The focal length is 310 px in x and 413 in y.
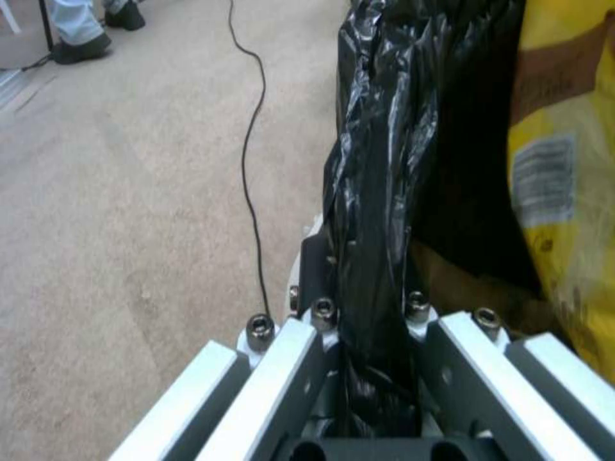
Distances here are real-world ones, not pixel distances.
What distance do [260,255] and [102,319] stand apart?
28.7 cm

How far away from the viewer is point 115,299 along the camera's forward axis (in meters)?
0.56

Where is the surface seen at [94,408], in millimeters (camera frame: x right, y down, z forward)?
(-310, 192, 456)

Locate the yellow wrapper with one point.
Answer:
[564, 191]

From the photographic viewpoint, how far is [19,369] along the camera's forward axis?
19.87 inches

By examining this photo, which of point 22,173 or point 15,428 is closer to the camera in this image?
point 15,428

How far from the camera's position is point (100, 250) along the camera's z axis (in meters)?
0.64

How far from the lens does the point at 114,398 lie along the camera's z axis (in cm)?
46.4

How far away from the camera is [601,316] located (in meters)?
0.14

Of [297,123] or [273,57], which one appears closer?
[297,123]

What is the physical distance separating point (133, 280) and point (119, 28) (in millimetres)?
1227

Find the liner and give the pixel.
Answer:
(372, 191)

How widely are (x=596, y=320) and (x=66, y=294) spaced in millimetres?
731

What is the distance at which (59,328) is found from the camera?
540 millimetres

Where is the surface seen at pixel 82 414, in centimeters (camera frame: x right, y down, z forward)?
(-32.5, 19.7, 45.4)

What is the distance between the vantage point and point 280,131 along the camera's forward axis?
0.81 meters

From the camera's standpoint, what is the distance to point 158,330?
520 millimetres

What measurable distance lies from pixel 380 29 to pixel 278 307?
437 millimetres

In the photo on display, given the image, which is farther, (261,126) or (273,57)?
(273,57)
